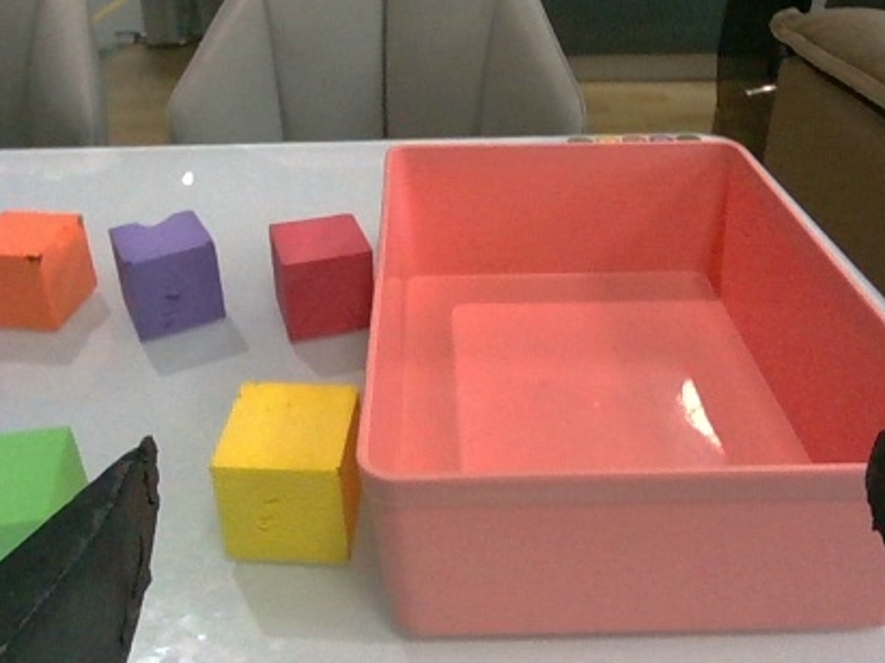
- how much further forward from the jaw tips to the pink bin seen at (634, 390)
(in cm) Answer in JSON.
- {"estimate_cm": 33.8}
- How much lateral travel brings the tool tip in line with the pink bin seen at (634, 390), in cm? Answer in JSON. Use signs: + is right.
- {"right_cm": 12.8}
